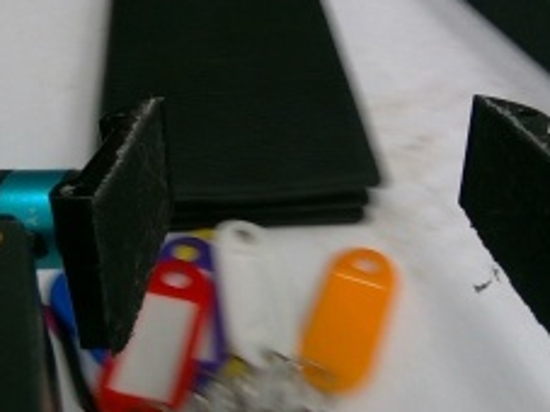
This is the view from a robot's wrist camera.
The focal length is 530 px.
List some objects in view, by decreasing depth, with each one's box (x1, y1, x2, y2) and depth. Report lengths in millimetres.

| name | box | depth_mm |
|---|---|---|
| orange key tag | [300, 247, 395, 393] | 148 |
| purple key tag | [157, 235, 225, 385] | 136 |

